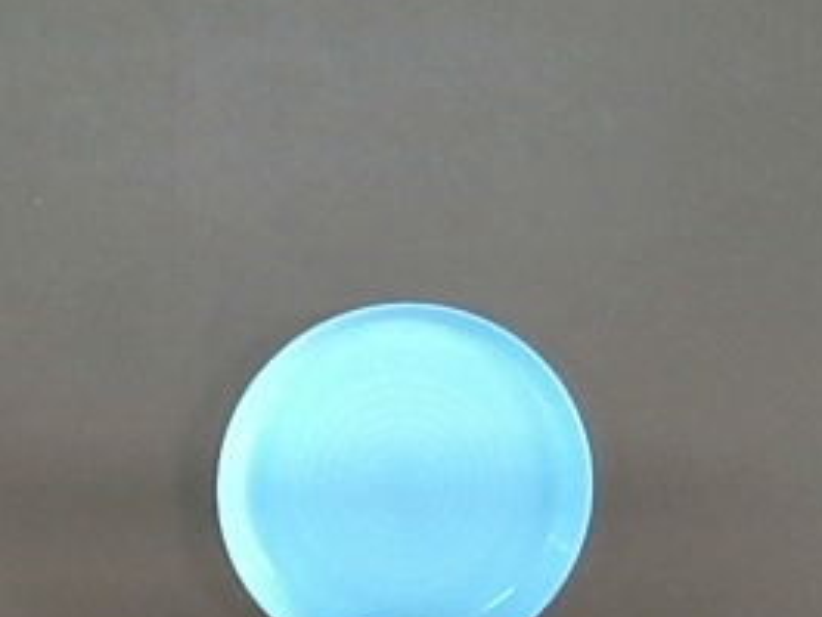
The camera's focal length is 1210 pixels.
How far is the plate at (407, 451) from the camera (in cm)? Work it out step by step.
Real span ≈ 18.5 cm
Edges: (218, 486), (590, 486)
Span in pixels = 590 − 218 = 372 px
Distance from the camera = focal length × real span ÷ span in pixels = 1210 × 18.5 ÷ 372 = 60.2 cm
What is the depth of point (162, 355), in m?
0.598
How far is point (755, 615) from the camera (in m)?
0.623
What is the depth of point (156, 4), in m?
0.565
